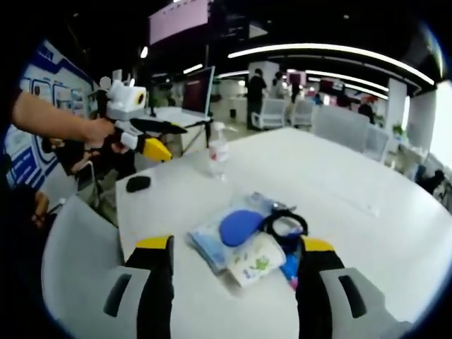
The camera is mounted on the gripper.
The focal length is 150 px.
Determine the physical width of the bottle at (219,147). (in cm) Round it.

6

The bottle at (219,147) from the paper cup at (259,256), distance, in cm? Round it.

32

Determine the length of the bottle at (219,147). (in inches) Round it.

7

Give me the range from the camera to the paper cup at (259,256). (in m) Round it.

0.20

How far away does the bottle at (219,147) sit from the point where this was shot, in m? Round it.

0.44

